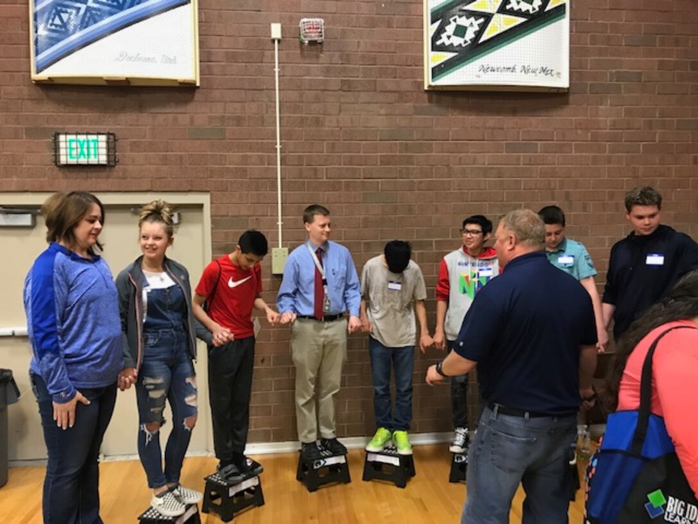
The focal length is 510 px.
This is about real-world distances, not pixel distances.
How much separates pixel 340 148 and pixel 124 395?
2.39 meters

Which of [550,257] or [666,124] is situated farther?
[666,124]

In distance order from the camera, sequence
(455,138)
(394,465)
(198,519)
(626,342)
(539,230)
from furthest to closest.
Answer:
(455,138), (394,465), (198,519), (539,230), (626,342)

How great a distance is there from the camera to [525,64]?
3762 millimetres

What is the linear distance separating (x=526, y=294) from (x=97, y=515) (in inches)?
85.9

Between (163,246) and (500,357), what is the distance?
1641 mm

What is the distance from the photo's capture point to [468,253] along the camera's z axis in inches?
132

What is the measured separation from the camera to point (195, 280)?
3.73m

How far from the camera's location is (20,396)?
3.54m

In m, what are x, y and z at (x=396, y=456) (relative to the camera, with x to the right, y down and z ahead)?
(0.30, 1.22, 3.18)

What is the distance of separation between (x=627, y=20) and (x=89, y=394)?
438 cm

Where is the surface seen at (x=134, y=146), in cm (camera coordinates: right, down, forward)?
(-150, -81, 355)

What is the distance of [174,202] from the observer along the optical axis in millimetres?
3604

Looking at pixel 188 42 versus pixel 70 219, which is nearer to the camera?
pixel 70 219

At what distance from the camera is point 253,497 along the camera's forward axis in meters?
2.94

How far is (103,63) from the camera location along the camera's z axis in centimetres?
344

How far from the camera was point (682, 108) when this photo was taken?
13.0ft

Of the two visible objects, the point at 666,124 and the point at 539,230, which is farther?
the point at 666,124

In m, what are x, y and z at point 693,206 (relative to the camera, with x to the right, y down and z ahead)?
(2.71, -0.44, 4.00)

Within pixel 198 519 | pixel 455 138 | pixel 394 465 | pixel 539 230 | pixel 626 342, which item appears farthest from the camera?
pixel 455 138

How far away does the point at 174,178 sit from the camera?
3584mm

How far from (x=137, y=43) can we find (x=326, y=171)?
1.54 m

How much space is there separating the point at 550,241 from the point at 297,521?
220 cm
